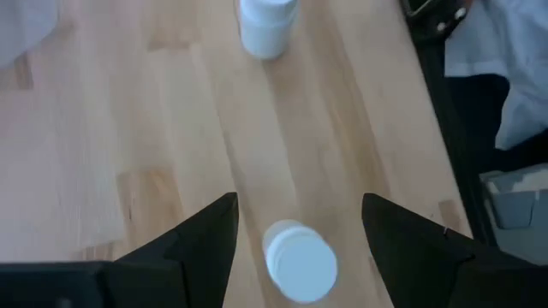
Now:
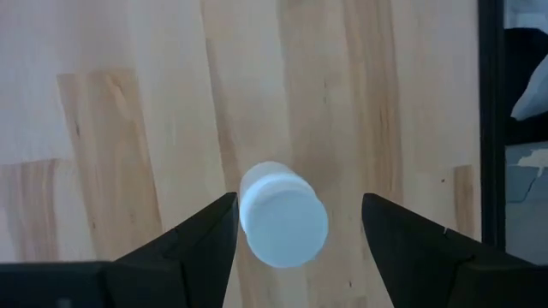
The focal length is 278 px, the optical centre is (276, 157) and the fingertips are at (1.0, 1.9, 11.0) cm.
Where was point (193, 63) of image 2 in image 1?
[215, 152]
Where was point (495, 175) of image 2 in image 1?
[475, 204]
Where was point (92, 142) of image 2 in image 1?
[141, 224]
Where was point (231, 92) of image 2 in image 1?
[246, 169]
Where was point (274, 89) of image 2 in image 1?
[278, 162]
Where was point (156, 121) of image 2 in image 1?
[190, 200]
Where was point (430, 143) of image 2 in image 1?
[412, 184]
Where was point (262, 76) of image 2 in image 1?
[268, 153]
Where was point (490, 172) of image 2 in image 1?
[470, 202]
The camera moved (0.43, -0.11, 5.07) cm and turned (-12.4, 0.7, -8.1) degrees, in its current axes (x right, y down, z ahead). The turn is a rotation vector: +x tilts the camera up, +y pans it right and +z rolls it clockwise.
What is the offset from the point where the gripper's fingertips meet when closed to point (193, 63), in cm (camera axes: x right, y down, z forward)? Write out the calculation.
Same point in image 1: (215, 152)
Lens distortion: small
Without the rotation = (215, 152) rotated by (12.4, -0.7, 8.1) degrees = (215, 81)
Shift in x = 215 - 193 = 22 px
Pixels from centre = 215 - 276 = -61 px
Depth = (focal length * move right - pixels from centre * move ahead) / shift = (278 * 0.43 - (-61) * 5.07) / 22 = (119.54 - (-309.27)) / 22 = 428.81 / 22 = 19.5 cm
Right of the camera = (x - centre x) * depth / focal length = (193 - 276) * 19.5 / 278 = -5.8 cm
Down from the camera = (y - centre y) * depth / focal length = (63 - 157) * 19.5 / 278 = -6.6 cm
From the fingertips = (right, down, depth) - fingertips = (-5.8, -6.6, 19.5) - (1.0, 1.9, 11.0) = (-6.8, -8.5, 8.5) cm
Would the fingertips close on that exact spot? no
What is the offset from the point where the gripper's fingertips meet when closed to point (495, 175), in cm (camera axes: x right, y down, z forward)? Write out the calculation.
Same point in image 1: (475, 204)
Lens distortion: small
Without the rotation = (475, 204) rotated by (12.4, -0.7, 8.1) degrees = (461, 170)
Shift in x = 461 - 495 = -34 px
Pixels from centre = 461 - 276 = 185 px
Depth = (focal length * move right - pixels from centre * move ahead) / shift = (278 * 0.43 - 185 * 5.07) / (-34) = (119.54 - 937.95) / (-34) = -818.41 / (-34) = 24.1 cm
Right of the camera ≈ 19.2 cm
Down from the camera ≈ 1.6 cm
From the fingertips = (right, down, depth) - fingertips = (19.2, 1.6, 24.1) - (1.0, 1.9, 11.0) = (18.2, -0.3, 13.1) cm
Would the fingertips close on that exact spot? no
